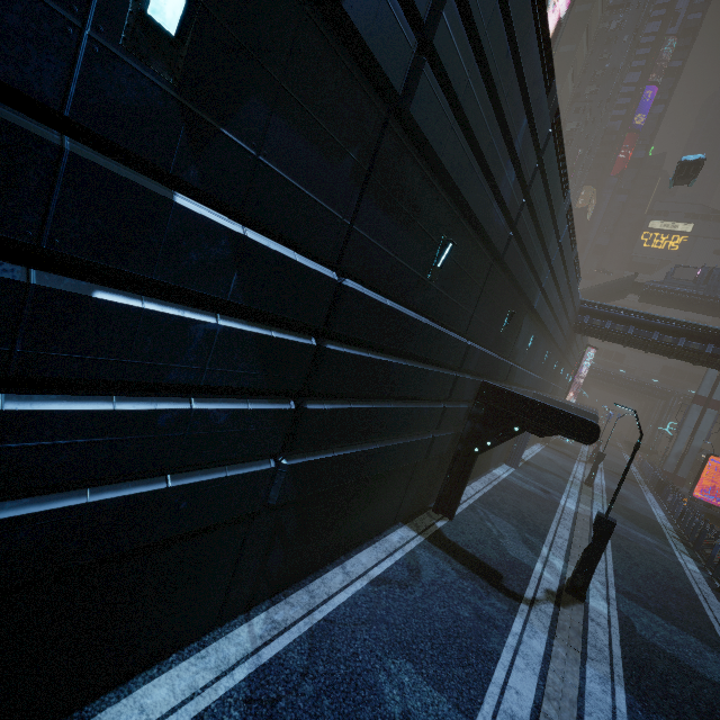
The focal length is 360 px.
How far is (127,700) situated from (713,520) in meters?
37.1

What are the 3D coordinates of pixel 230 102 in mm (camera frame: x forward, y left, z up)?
(3326, 1201, 2375)

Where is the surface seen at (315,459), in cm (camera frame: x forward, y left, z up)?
(598, 74, -165)

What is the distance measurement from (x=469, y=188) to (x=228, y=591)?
27.3 feet

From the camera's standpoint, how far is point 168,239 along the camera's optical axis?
3100 millimetres

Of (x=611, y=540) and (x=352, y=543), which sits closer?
(x=352, y=543)

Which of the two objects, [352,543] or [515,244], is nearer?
[352,543]

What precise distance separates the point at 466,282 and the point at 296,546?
7.03m

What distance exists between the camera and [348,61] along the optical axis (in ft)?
13.7

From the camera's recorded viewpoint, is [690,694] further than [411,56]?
Yes

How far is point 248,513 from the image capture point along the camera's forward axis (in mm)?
5434

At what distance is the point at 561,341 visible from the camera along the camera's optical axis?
2456cm

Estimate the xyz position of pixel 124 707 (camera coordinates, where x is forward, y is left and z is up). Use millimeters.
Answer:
(4434, 2903, -4274)

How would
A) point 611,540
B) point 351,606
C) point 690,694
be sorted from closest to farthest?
point 351,606 → point 690,694 → point 611,540

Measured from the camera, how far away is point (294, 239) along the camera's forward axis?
441 centimetres

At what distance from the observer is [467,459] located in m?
12.4

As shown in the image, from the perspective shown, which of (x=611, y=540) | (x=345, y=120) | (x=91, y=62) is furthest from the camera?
(x=611, y=540)

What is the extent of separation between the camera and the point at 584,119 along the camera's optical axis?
2596 inches

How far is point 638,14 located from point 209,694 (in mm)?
105102

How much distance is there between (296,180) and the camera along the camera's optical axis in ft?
13.6

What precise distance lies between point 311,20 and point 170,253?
9.27 feet

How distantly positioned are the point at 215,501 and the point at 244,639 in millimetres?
2998

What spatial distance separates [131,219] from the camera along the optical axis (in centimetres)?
284
